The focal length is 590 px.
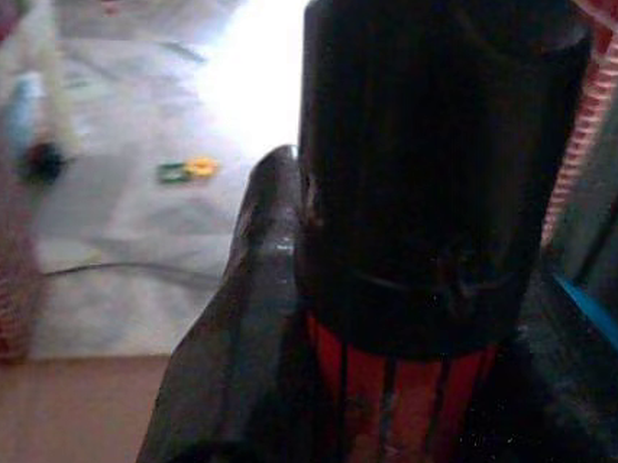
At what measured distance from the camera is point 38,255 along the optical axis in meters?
1.01

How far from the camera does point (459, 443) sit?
0.237 feet

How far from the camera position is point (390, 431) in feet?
0.21

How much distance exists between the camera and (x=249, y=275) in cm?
7.1

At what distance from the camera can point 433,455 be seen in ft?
0.23

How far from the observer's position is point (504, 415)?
0.07 meters

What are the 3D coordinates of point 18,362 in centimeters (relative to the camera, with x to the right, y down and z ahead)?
(-44.7, 20.0, 93.9)

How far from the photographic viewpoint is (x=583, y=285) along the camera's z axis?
1000mm

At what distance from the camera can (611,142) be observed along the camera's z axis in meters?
0.83

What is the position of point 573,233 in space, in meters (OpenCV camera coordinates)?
(0.424, 0.003, 0.926)

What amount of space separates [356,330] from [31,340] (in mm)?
1019

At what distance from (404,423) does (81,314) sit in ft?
3.41

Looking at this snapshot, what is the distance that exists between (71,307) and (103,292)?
5.6 centimetres

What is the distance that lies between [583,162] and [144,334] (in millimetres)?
746

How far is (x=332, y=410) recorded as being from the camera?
6.6cm

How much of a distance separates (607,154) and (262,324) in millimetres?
901

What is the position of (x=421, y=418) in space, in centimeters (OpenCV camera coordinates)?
(1.2, 2.0, 6.4)

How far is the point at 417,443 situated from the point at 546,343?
18 millimetres
